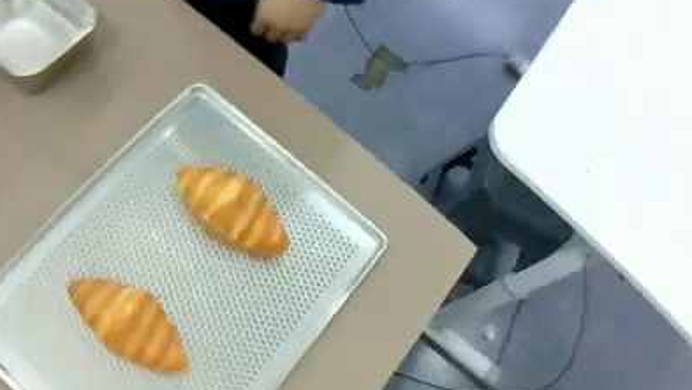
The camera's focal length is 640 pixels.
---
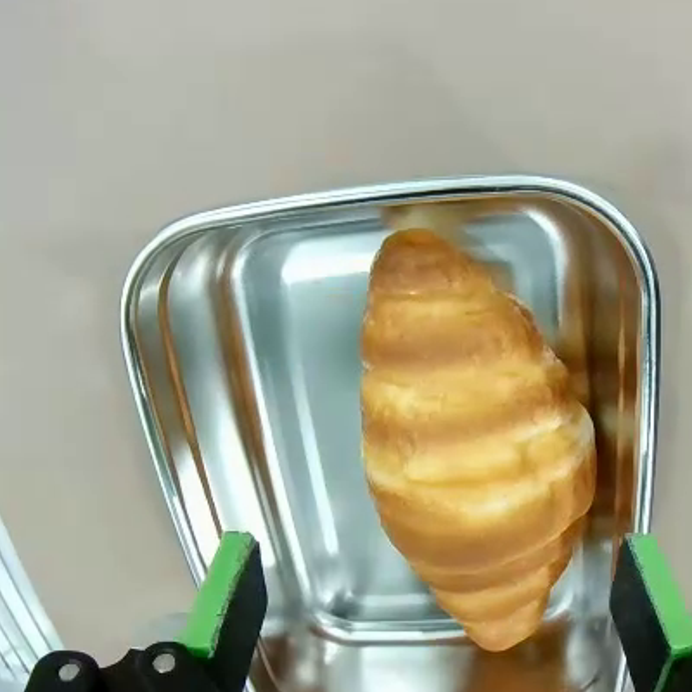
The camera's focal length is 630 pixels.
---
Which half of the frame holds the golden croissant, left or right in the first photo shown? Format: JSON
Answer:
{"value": "left"}
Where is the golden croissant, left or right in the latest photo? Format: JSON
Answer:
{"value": "right"}
